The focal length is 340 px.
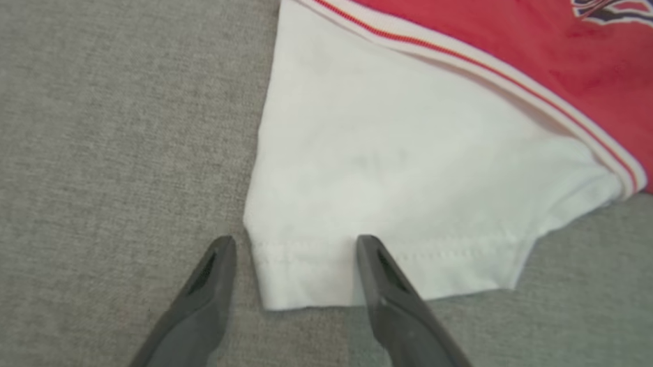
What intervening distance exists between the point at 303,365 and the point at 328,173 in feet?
0.204

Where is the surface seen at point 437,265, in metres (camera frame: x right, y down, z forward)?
(0.037, 0.028, 0.114)

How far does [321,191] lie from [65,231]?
8.0 cm

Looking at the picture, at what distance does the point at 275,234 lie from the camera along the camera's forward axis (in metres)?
0.107

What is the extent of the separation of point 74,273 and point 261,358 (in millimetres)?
60

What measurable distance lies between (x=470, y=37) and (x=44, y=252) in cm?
17.7

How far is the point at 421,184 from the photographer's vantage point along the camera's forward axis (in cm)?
12.5

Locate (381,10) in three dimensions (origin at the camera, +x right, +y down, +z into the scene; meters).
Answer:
(0.024, -0.074, 0.156)

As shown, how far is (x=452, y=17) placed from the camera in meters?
0.160

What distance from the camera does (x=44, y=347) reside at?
0.274ft

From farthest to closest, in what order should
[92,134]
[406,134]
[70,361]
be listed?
[406,134]
[92,134]
[70,361]

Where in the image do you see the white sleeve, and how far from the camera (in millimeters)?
(391, 162), 126 millimeters

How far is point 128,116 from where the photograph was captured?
115 millimetres

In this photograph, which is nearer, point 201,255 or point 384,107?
point 201,255

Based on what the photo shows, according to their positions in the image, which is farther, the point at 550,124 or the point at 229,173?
the point at 550,124

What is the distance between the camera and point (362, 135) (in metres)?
0.128

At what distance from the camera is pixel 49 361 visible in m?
0.082

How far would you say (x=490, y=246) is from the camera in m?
0.118
